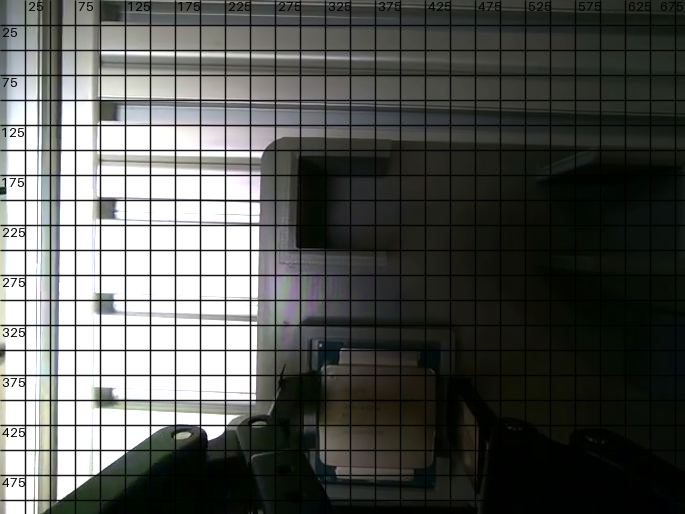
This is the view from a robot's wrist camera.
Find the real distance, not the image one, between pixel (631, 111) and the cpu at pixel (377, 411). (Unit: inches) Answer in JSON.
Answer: {"result_in": 6.1}
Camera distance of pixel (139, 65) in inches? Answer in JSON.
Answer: {"result_in": 6.7}
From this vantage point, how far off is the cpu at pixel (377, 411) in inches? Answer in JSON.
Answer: {"result_in": 6.1}
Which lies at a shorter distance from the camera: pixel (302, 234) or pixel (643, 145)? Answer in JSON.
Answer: {"result": "pixel (302, 234)"}
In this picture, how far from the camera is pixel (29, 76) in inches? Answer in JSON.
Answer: {"result_in": 6.7}
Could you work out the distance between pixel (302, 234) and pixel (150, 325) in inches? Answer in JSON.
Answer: {"result_in": 3.3}
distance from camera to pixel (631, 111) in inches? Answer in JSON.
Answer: {"result_in": 6.6}
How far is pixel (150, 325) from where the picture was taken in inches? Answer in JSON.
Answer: {"result_in": 6.9}
